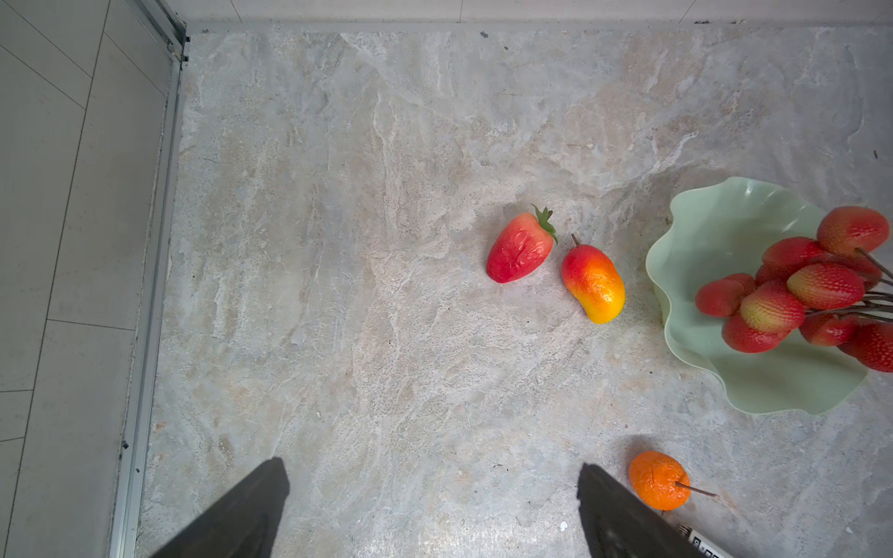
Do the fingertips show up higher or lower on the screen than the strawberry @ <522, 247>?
Lower.

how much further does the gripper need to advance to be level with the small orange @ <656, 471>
Around 0.132 m.

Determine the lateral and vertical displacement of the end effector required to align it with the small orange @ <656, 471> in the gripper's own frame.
0.212 m to the right; 0.203 m down.

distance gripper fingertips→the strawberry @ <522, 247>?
Around 0.263 m.

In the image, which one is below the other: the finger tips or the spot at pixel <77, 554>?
The spot at pixel <77, 554>.

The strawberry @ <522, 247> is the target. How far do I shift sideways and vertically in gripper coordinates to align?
0.088 m to the right; 0.028 m down.

